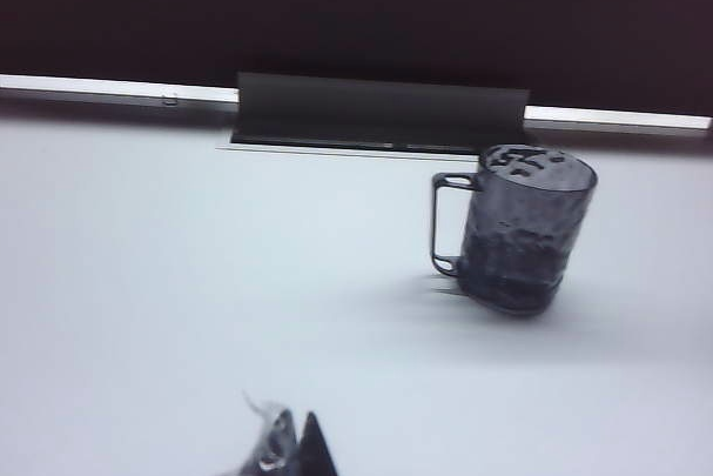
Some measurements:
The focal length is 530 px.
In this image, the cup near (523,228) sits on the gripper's right.
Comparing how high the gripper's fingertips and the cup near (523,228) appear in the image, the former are lower.
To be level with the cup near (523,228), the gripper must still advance 236mm.
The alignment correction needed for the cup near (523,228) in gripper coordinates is 121mm right and 93mm down.
